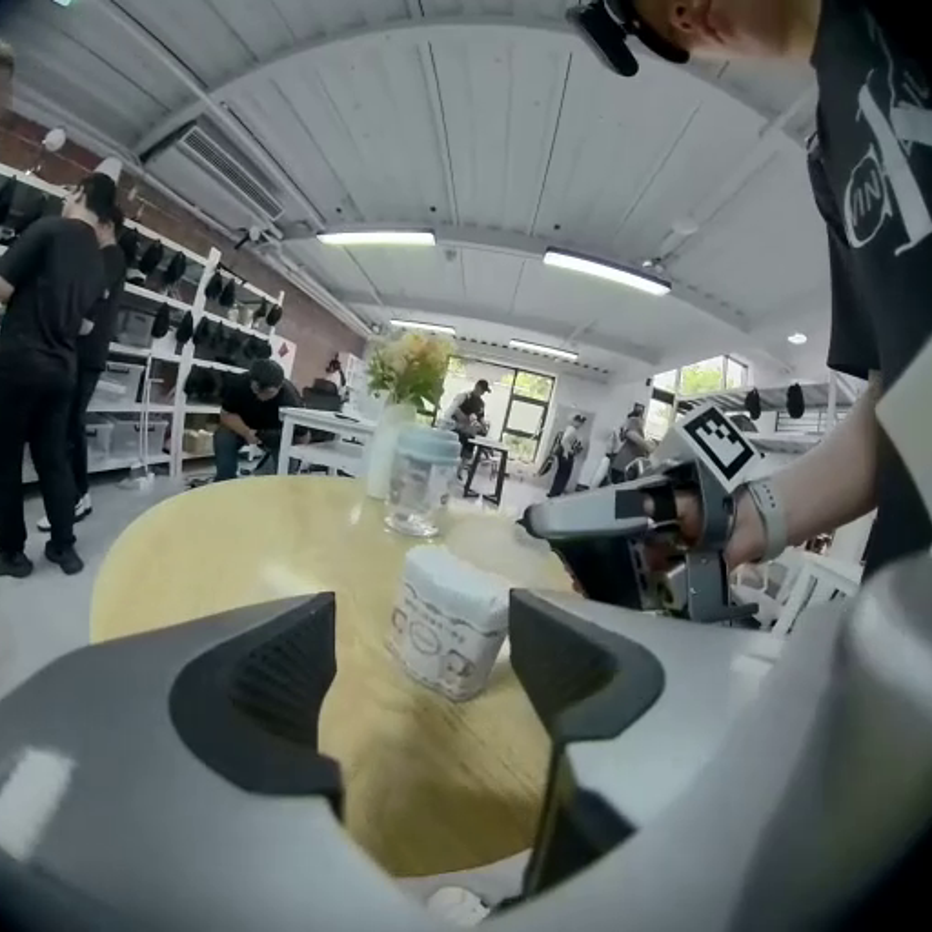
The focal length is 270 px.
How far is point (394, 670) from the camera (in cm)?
15.2
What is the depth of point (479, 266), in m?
2.962
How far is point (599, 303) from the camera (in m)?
2.962
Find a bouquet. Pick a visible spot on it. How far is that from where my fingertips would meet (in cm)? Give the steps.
Where the fingertips would meet: pixel (448, 586), depth: about 11.0 cm
Bouquet: pixel (408, 366), depth: about 41.2 cm
Forward = object depth - fingertip depth = 41.2 - 11.0 = 30.2 cm
Right of the fingertips: about -4.0 cm
Down from the fingertips: about -20.0 cm
Distance = sqrt(forward^2 + right^2 + down^2) = sqrt(30.2^2 + (-4.0)^2 + (-20.0)^2) = 36.4 cm
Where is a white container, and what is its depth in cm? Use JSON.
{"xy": [432, 645], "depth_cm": 13.3}
